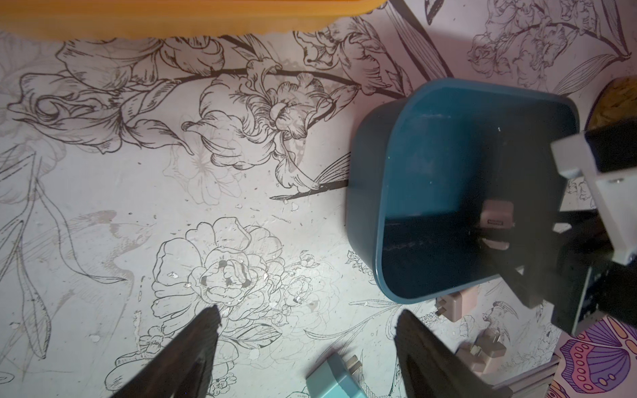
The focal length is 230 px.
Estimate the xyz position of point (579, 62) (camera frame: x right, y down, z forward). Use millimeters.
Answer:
(360, -177, 327)

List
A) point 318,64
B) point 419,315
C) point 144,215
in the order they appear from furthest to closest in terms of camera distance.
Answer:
1. point 419,315
2. point 318,64
3. point 144,215

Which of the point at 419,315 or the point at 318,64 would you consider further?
the point at 419,315

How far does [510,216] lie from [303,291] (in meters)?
0.24

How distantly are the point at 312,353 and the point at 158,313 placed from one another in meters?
0.16

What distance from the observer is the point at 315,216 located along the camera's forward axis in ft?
0.70

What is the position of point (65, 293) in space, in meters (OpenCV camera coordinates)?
(-0.173, 0.061, 0.149)

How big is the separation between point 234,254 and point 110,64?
14.6 cm

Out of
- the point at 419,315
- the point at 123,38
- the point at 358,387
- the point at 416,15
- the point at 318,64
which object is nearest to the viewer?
the point at 123,38

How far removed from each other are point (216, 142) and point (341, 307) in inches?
8.00

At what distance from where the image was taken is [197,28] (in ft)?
0.43

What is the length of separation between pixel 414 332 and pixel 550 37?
40.1cm

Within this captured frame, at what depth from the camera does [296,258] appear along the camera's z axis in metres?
0.22

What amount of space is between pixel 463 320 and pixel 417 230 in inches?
8.12

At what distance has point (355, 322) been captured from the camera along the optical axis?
0.27m

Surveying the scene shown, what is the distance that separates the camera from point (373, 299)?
27.4cm

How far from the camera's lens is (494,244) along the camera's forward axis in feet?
0.81

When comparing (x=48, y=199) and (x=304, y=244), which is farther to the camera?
(x=304, y=244)

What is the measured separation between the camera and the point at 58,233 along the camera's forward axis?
14.0 cm

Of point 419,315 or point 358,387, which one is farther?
point 419,315

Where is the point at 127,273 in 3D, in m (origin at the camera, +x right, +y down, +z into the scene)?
(-0.140, 0.051, 0.162)

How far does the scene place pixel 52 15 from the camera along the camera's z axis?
0.253ft

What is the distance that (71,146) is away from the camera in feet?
0.44
